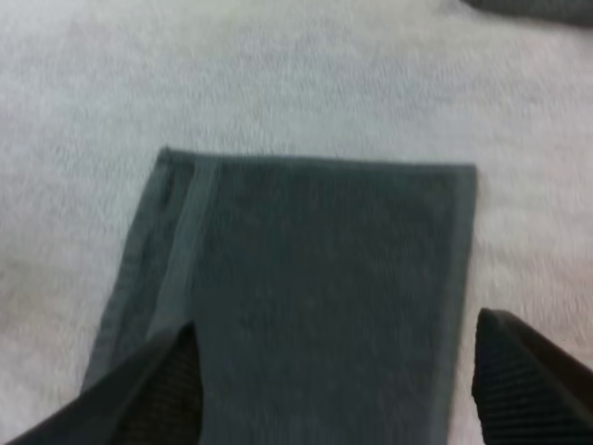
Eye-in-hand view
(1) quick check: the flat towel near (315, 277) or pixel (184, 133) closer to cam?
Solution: The flat towel near (315, 277)
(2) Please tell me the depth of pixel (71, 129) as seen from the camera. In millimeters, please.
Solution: Around 564 mm
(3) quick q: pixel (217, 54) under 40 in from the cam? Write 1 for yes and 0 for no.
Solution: 1
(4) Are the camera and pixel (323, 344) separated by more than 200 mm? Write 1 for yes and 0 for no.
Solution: 1
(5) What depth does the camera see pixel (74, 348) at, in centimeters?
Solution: Around 48.4 cm
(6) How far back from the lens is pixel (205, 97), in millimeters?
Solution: Around 517 mm
